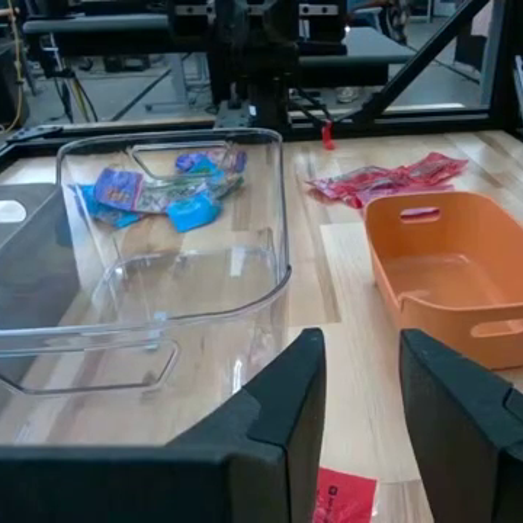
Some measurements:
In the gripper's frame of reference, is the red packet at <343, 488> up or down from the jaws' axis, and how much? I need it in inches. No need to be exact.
The gripper's vertical error to the red packet at <343, 488>, expressed in its own frame, is 5 in down.
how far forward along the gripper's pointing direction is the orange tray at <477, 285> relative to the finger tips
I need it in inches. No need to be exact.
10 in more.
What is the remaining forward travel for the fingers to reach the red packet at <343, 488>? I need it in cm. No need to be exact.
The red packet at <343, 488> is 8 cm ahead.
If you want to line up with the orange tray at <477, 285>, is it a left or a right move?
That's right.
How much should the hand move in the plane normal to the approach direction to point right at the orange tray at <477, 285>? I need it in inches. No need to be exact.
It's 4 in right and 3 in down in the gripper's frame.
